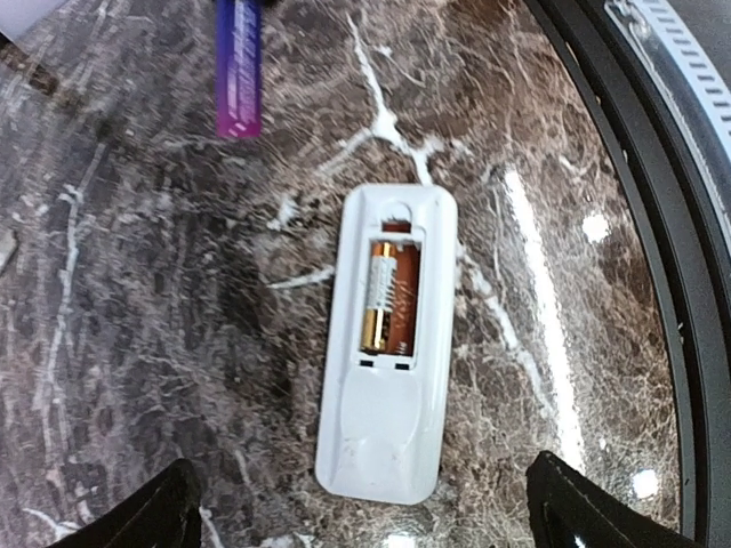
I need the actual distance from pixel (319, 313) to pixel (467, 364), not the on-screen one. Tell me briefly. 6.9 cm or so.
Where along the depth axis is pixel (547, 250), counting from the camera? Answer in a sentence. I'd say 16.2 cm.
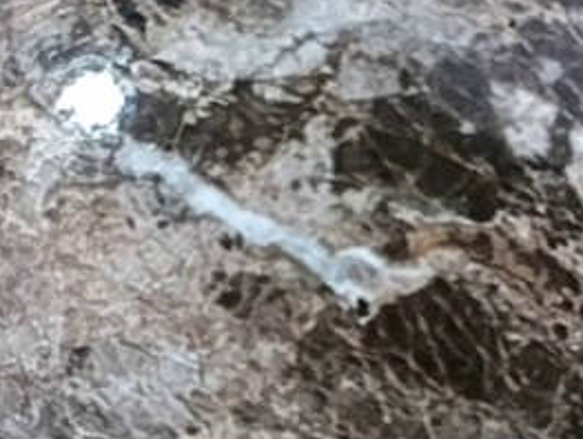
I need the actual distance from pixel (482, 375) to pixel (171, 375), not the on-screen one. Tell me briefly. 4.2 cm or so.
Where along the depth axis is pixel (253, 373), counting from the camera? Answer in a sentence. I'd say 10.0 cm.
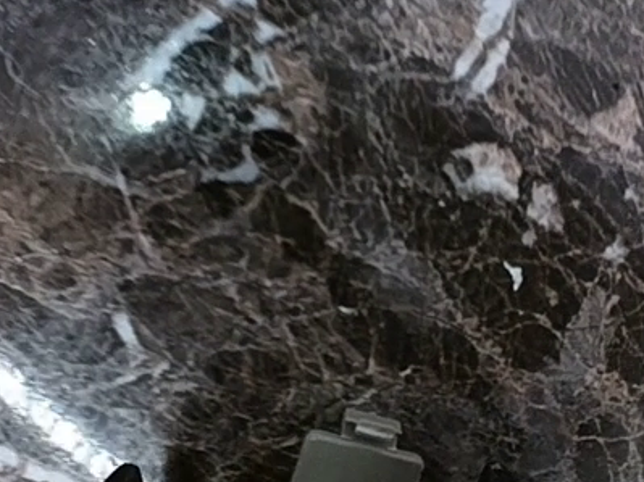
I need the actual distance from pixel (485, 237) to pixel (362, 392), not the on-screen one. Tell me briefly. 4.0 cm or so.
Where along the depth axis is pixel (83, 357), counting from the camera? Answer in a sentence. I'd say 10.8 cm.
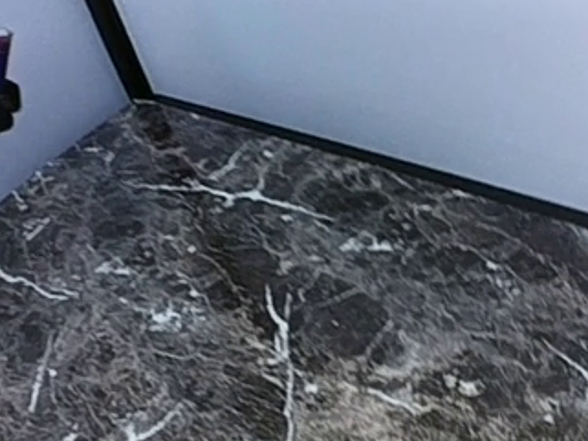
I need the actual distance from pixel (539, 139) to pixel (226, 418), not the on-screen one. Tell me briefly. 32.7 cm or so.
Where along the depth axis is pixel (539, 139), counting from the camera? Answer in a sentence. I'd say 48.2 cm.
